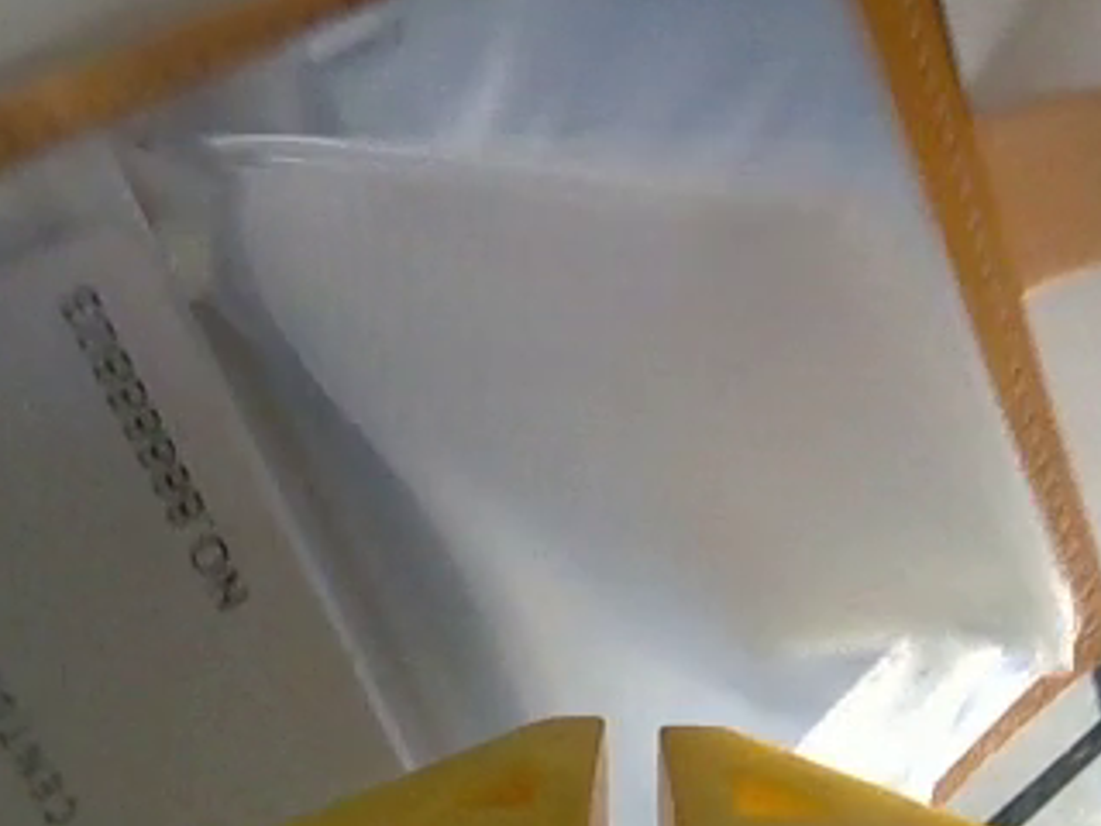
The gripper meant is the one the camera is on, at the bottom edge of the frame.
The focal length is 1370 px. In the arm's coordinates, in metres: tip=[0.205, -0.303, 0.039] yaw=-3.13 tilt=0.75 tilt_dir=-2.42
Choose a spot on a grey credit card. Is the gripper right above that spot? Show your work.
Grey credit card: pixel (36, 562)
Going straight down, the gripper lands at: (476, 710)
Error right in the image ≈ -0.035 m
Error up in the image ≈ 0.016 m
Image right, in the arm's axes = (cos(yaw), sin(yaw)) = (cos(-3.13), sin(-3.13)) = (-1.000, -0.012)
Image up, in the arm's axes = (-sin(yaw), cos(yaw)) = (0.012, -1.000)
Move = error right × image right + error up × image up = -0.035 × (-1.000, -0.012) + 0.016 × (0.012, -1.000) = (0.035, -0.016) m
Target = tip + move = (0.205, -0.303) + (0.035, -0.016) = (0.240, -0.319) m
Length of the move = √(0.035² + (-0.016)²) = 0.038 m
Lined up (within 0.02 m)? 0.038 ≥ 0.02, so no
